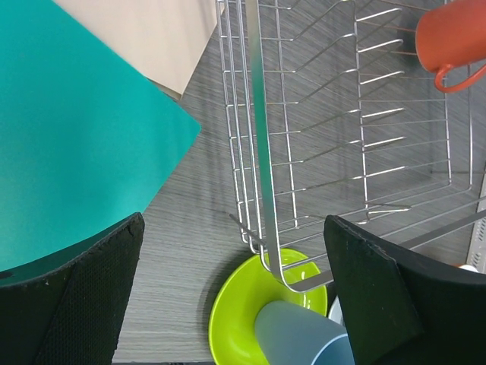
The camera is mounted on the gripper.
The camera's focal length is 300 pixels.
Query: To pan the camera from the light blue cup located at (294,334) toward the orange mug located at (451,30), which way should it turn, left or right?
Result: right
Query: A vertical line starts at the photo's centre and slides sideways. To reach a side edge without ever crossing the dish rack located at (343,129), which way should it slide, left or right?
Result: left
Query: Is it wrong to say the light blue cup located at (294,334) isn't to the right of the orange mug located at (451,30)?
Result: no
Query: Which side of the image is free of the dish rack located at (343,129), right or left?
Result: left
